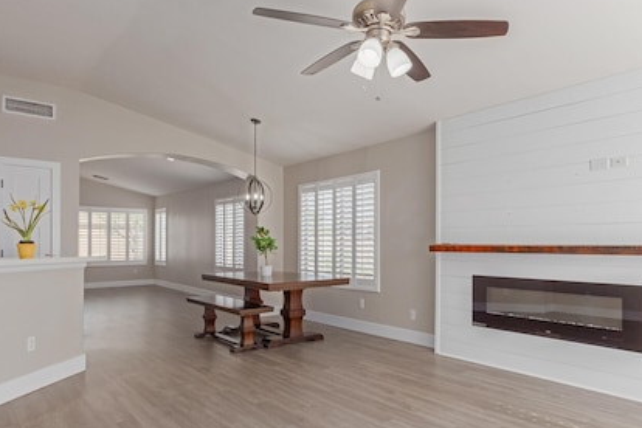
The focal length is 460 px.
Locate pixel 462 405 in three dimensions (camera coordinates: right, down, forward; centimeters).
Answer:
(111, 149, 336)

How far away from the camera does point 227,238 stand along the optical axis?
9.91 m

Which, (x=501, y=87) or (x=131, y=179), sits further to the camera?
(x=131, y=179)

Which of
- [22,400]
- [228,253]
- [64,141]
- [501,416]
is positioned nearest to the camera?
[501,416]

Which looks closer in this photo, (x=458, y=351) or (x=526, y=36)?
(x=526, y=36)

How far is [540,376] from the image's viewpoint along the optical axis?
13.1 feet

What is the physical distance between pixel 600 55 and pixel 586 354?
2475 millimetres

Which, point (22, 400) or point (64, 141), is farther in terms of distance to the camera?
point (64, 141)

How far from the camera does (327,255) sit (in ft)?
22.9

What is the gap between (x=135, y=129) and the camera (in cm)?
691

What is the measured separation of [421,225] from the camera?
554 cm

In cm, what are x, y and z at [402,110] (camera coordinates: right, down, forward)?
(93, -113, 508)

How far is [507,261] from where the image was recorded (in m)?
4.37

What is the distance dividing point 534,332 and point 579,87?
7.31ft

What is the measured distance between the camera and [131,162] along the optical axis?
32.9 ft

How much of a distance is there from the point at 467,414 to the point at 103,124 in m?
5.98

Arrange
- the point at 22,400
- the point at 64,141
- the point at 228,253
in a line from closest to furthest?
1. the point at 22,400
2. the point at 64,141
3. the point at 228,253

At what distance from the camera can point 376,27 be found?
7.62 feet

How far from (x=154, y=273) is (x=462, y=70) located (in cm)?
1171

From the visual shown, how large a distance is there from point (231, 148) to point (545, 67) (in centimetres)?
508

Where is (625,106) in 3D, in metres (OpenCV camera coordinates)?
(2.50, -0.88, 3.56)

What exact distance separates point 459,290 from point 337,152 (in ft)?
9.68

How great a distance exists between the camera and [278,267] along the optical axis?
7.95 metres
